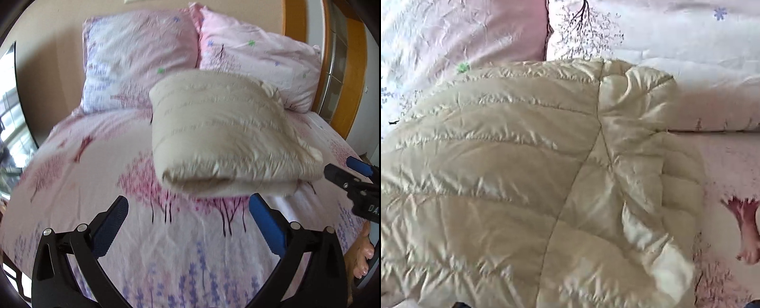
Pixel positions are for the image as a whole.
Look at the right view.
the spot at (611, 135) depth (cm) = 24.5
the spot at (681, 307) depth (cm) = 14.0
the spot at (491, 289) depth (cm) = 15.1
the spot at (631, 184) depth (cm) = 21.2
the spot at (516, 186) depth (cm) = 19.4
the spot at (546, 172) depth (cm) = 20.7
